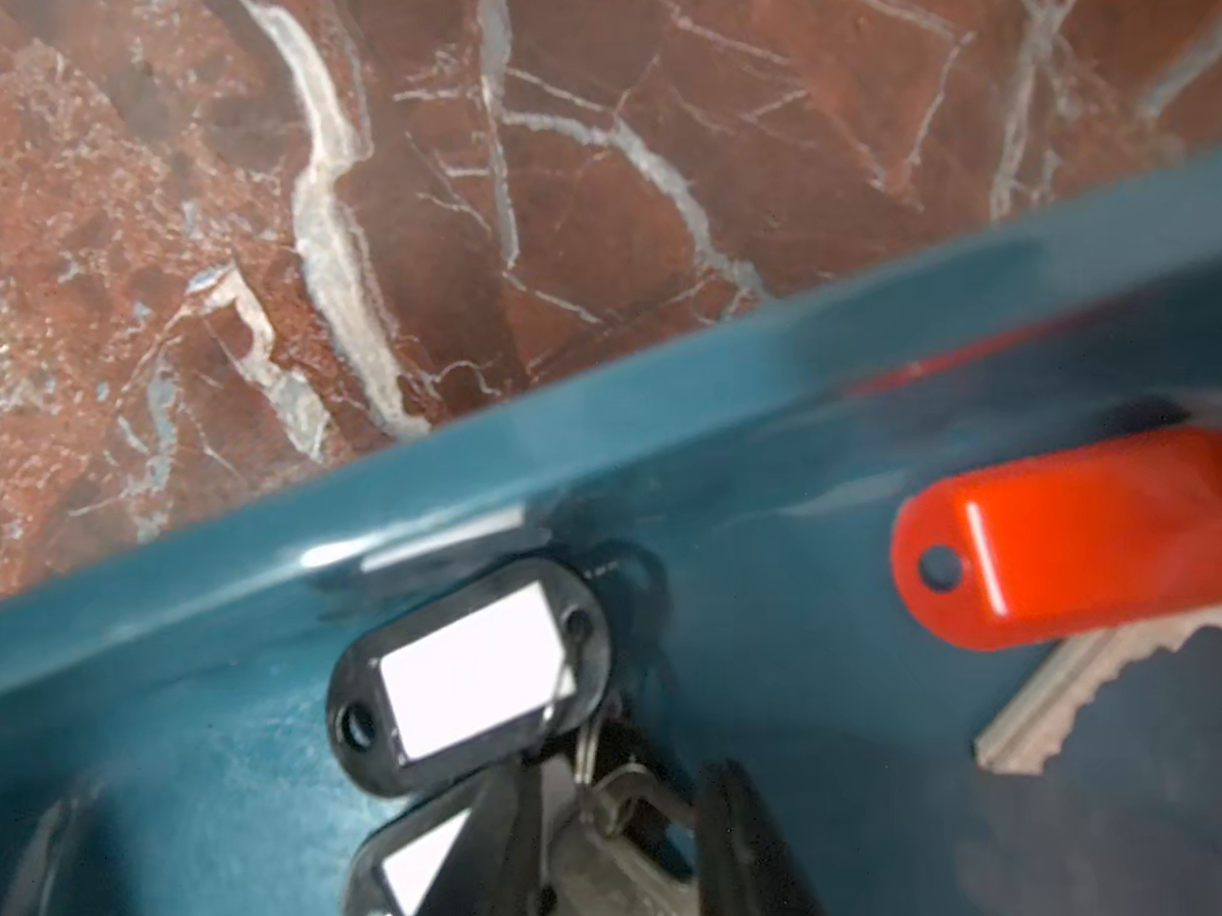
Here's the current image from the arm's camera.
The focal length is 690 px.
The estimate for the length of the white label at 476,674 is 2.4 centimetres.
The white label at 476,674 lies at roughly 9.1 centimetres from the camera.
